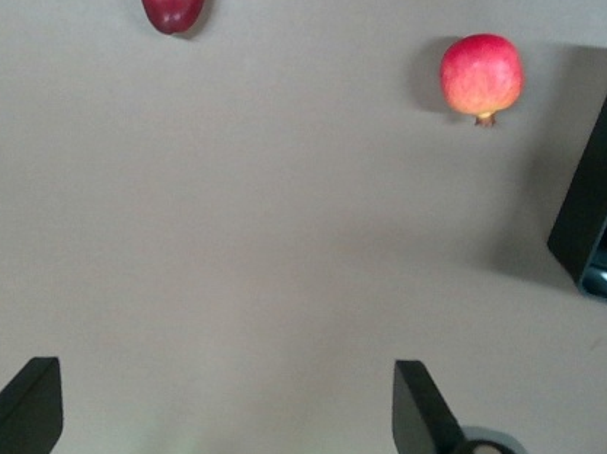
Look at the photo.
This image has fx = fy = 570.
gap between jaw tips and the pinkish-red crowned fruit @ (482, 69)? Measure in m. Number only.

0.436

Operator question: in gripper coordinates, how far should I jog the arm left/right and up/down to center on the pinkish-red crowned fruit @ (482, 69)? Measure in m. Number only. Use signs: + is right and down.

0.210, -0.129

